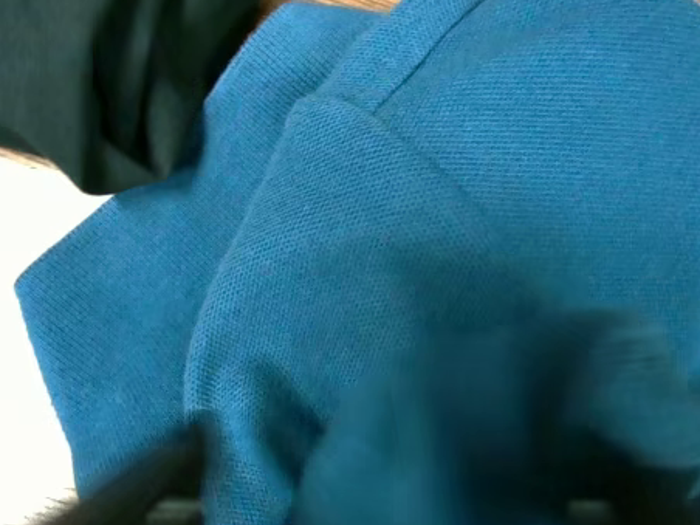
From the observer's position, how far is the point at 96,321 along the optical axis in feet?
0.46

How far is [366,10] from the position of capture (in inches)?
5.92

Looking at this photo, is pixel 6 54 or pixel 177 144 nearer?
pixel 6 54

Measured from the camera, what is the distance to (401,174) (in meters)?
0.11

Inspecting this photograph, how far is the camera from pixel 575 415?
0.337 ft

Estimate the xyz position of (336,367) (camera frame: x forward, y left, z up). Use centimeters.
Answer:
(11.4, 0.3, -2.4)

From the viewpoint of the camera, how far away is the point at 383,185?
4.41 inches

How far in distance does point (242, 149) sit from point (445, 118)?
0.195 ft

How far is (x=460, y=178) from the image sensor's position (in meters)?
0.11

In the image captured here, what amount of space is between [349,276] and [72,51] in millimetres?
77

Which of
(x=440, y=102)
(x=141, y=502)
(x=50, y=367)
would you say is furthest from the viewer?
(x=50, y=367)

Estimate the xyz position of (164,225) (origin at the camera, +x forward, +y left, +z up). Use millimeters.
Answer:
(144, 51, 10)

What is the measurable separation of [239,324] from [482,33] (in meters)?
0.09

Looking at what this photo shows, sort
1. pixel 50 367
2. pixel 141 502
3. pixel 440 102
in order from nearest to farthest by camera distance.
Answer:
pixel 141 502
pixel 440 102
pixel 50 367

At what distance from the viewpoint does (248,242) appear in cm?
11.3

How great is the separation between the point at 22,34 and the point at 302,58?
0.208ft

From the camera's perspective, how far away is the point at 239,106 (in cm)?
14.1

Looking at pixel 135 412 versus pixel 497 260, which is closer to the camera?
pixel 497 260

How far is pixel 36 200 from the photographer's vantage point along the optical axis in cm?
14.7

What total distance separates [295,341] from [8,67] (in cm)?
8.6

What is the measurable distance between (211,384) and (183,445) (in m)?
0.03

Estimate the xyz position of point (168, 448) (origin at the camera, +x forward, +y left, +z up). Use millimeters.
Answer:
(78, 27, -28)

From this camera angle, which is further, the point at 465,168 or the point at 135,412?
the point at 135,412
